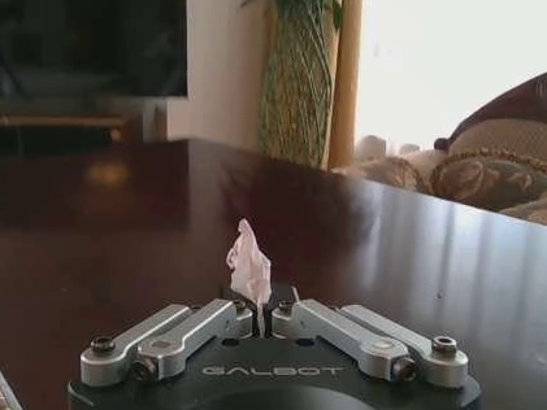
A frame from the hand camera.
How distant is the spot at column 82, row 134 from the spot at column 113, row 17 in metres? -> 0.56m
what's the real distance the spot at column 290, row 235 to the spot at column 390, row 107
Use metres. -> 2.37m
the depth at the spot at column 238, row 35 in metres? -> 2.85m
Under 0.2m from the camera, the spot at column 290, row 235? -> No
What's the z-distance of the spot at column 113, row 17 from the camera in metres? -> 2.23m
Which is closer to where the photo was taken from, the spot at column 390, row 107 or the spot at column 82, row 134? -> The spot at column 82, row 134
